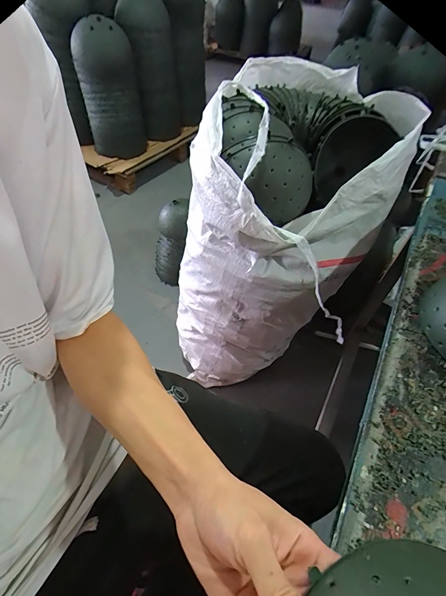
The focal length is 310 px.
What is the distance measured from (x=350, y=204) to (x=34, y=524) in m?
0.662

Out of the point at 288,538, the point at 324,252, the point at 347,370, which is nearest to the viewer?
the point at 288,538

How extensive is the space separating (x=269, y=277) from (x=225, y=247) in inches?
4.79

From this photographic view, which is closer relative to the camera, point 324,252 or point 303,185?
point 303,185

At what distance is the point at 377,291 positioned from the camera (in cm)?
114.0

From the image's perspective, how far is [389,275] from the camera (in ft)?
3.578

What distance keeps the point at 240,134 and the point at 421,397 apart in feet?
1.731

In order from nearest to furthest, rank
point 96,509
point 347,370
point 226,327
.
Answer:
point 96,509
point 226,327
point 347,370

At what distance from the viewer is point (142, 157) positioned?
7.322 feet

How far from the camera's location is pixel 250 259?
0.692 meters

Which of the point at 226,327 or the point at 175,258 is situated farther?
the point at 175,258

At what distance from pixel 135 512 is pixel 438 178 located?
36.14 inches

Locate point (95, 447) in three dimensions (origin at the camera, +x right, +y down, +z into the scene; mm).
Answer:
(-163, 190, 397)

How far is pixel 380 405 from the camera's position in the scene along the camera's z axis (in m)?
0.377

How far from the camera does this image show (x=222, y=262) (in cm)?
73.8

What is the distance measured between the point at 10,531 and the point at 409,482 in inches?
15.98

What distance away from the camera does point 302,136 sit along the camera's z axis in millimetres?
722

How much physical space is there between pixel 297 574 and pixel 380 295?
110.0cm

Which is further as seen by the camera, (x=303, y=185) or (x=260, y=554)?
(x=303, y=185)

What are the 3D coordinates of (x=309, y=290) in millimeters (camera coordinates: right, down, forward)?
(202, -17, 727)

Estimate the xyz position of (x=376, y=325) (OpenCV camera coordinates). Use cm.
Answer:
(60.4, 10.8, 122.7)

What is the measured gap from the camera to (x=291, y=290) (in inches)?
28.07

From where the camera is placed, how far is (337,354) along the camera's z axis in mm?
1190
